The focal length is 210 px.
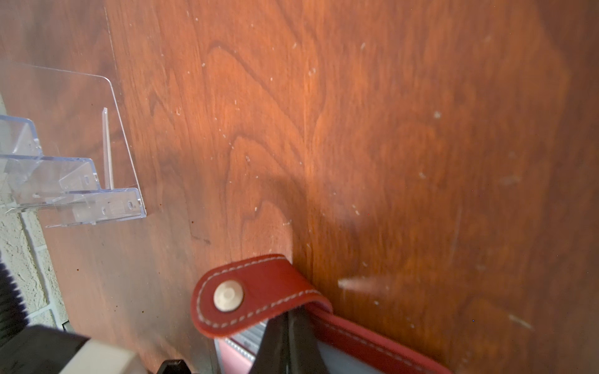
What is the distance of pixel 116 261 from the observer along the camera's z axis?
232 millimetres

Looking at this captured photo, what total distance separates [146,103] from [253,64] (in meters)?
0.093

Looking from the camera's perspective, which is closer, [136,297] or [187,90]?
[187,90]

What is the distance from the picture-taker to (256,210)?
10.4 cm

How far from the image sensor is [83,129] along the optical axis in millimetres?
207

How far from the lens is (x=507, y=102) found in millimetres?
51

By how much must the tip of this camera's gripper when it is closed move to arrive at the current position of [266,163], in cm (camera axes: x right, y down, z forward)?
(-0.8, -5.9, 0.1)

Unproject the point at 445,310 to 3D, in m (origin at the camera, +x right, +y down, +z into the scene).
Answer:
(0.051, 0.039, 0.067)

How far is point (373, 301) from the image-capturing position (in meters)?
0.080

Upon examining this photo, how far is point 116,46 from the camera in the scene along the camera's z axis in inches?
5.70

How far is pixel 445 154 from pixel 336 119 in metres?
0.034

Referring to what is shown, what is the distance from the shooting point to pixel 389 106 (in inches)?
2.56

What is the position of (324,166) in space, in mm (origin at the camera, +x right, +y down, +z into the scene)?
(14, -5, 80)

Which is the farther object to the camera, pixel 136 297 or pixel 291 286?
pixel 136 297

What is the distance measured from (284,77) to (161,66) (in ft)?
0.284

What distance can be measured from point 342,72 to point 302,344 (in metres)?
0.083

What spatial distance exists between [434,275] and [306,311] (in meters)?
0.048

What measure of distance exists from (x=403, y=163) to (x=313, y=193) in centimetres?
3.3

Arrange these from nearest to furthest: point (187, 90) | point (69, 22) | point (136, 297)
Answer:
1. point (187, 90)
2. point (69, 22)
3. point (136, 297)

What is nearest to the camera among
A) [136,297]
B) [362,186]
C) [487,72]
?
[487,72]

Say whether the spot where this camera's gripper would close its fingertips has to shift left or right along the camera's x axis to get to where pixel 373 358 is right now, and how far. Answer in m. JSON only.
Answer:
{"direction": "right", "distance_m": 0.033}

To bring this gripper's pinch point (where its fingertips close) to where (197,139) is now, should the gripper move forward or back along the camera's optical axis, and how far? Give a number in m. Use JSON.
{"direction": "forward", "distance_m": 0.023}

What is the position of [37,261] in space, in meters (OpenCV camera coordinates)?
(-0.622, 0.186, 0.522)

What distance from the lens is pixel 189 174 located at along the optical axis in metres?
0.128

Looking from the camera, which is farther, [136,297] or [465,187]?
[136,297]

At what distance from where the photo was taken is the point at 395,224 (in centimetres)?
7.1

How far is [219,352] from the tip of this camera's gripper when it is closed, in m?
0.086
